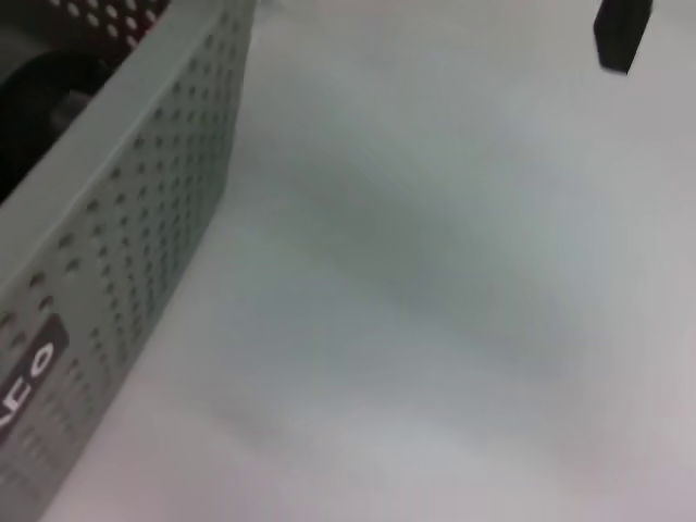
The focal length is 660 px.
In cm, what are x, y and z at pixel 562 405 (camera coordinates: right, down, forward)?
(10.0, 6.3, 30.1)

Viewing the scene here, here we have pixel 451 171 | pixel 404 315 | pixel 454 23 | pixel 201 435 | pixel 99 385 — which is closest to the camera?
pixel 99 385

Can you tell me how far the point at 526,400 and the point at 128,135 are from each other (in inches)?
8.89

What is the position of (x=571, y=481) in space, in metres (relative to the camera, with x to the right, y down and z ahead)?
(0.098, 0.092, 0.284)

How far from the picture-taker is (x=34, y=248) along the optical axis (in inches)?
4.45

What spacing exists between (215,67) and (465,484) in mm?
189

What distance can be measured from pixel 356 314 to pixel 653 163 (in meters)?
0.215

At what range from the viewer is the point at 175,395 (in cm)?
26.4

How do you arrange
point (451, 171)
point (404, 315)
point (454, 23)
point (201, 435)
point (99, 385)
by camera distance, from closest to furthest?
point (99, 385)
point (201, 435)
point (404, 315)
point (451, 171)
point (454, 23)

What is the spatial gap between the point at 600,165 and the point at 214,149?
0.241 meters

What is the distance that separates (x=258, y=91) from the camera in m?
0.350

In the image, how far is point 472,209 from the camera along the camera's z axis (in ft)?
1.130

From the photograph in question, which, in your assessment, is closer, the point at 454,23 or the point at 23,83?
the point at 23,83

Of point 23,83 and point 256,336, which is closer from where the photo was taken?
point 23,83

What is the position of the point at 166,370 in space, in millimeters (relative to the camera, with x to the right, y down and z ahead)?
(-70, 42, 268)

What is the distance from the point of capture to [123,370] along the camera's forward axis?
0.780 ft

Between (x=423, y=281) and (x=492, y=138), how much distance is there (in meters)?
0.107

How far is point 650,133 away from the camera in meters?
0.405

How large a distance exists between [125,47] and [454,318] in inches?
7.59

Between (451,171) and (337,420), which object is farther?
(451,171)

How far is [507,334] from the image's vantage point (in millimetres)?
312

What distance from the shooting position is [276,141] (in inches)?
13.25

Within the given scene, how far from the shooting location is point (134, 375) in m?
0.264
